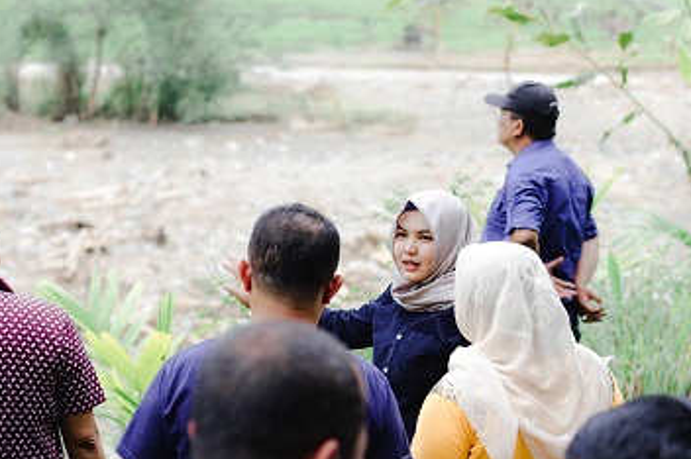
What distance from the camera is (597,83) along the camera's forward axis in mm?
20543

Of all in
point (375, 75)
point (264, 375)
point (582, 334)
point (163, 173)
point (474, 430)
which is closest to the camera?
point (264, 375)

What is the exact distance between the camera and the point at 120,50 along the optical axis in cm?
1563

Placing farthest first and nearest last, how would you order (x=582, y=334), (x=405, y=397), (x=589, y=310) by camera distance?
(x=582, y=334) → (x=589, y=310) → (x=405, y=397)

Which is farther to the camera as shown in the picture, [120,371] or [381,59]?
[381,59]

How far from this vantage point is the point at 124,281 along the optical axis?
945cm

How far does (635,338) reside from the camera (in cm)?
551

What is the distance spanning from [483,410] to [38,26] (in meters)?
13.3

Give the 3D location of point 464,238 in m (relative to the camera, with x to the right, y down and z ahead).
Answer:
(0.37, 0.03, 3.73)

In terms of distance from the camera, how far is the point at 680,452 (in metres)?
1.67

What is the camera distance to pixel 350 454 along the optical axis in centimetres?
160

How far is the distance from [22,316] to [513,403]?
4.20 ft

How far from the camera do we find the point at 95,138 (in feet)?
45.7

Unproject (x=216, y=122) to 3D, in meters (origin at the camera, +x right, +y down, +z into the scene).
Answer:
(-1.76, -1.47, 16.50)

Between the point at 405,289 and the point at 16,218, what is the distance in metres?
7.75

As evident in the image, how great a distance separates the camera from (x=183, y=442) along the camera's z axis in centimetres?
251

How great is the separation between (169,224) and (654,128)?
10.0m

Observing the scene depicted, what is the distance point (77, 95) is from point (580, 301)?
39.5ft

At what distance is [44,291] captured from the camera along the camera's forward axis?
5.24 meters

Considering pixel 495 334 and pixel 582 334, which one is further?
pixel 582 334

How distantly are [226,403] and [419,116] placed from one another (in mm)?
16938

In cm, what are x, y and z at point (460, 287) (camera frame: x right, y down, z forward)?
(27, 14, 281)
